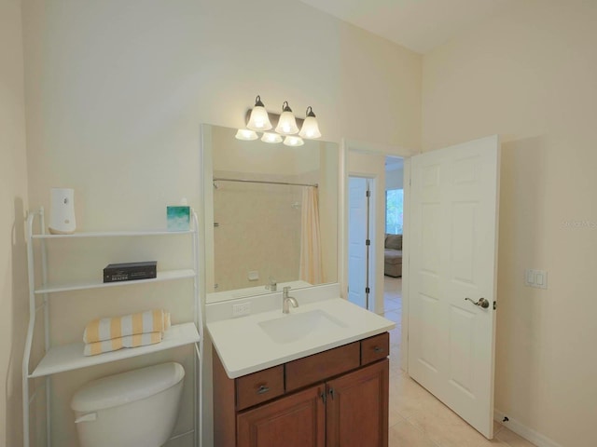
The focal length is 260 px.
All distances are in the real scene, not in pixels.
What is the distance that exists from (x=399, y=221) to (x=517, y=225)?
19.9 feet

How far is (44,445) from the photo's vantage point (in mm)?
1209

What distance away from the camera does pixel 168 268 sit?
1.45 meters

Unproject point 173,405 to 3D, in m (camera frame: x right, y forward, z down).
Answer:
(-0.60, 1.28, 0.89)

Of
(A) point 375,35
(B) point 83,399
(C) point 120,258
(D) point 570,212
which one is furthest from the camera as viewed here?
(A) point 375,35

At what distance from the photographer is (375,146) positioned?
217 cm

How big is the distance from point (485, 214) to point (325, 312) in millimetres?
1254

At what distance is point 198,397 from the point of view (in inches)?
59.9

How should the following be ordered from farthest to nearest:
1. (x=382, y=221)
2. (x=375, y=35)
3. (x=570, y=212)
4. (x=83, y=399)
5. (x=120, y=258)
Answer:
(x=382, y=221) → (x=375, y=35) → (x=570, y=212) → (x=120, y=258) → (x=83, y=399)

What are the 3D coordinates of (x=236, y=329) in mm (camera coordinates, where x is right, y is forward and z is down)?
(-345, 1470, 589)

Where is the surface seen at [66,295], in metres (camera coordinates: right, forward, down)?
(-1.11, 1.26, 0.34)

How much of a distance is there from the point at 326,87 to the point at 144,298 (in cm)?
181

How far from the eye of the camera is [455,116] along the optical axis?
216 cm

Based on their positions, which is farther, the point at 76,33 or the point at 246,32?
the point at 246,32

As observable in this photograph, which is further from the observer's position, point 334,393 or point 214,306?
point 214,306

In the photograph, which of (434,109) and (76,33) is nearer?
(76,33)

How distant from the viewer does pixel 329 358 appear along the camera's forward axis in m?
1.32

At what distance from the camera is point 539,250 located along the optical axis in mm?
1728

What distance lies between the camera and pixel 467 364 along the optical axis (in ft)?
6.26

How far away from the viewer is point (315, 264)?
1961mm

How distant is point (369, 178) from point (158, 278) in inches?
126

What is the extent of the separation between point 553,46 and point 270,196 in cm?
199

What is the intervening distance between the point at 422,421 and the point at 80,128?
9.20ft
